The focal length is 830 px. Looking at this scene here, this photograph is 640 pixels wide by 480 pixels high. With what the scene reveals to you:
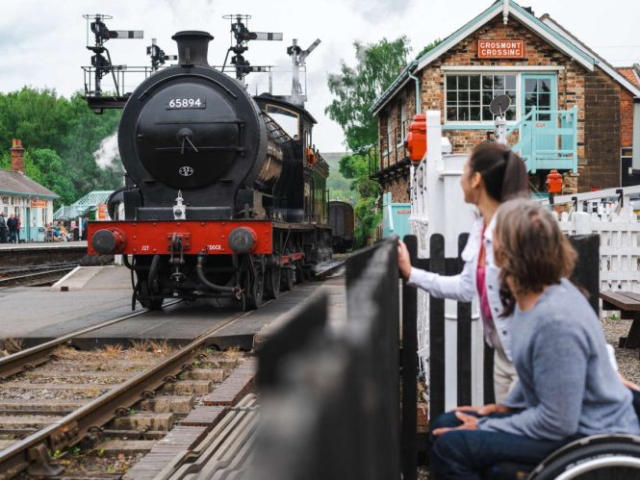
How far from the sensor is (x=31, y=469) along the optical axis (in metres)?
4.29

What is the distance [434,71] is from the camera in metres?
22.6

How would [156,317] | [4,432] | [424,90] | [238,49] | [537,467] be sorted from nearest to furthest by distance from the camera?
[537,467], [4,432], [156,317], [238,49], [424,90]

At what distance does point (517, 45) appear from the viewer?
73.7 ft

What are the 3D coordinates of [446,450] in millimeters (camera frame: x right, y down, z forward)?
(388, 648, 2573)

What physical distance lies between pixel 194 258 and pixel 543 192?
45.9ft

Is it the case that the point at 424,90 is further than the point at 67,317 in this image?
Yes

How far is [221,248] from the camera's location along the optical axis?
999 cm

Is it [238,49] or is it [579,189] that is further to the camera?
[579,189]

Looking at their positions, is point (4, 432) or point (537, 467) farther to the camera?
point (4, 432)

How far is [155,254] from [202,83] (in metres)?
2.36

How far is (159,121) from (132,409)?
5.77 metres

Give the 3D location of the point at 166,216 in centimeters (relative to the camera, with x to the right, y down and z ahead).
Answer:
(-204, -31, 1101)

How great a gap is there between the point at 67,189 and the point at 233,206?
69727 mm

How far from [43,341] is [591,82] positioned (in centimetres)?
1838

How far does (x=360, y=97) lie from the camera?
51048mm

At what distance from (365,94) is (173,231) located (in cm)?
4184

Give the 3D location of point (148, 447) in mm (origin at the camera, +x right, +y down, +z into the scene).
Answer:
(-974, 1182, 4730)

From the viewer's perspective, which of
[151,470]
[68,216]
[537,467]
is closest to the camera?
[537,467]

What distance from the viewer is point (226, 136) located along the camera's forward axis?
10638 mm

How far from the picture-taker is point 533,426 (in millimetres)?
2464

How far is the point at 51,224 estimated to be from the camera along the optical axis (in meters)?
58.1

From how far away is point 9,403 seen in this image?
5758mm
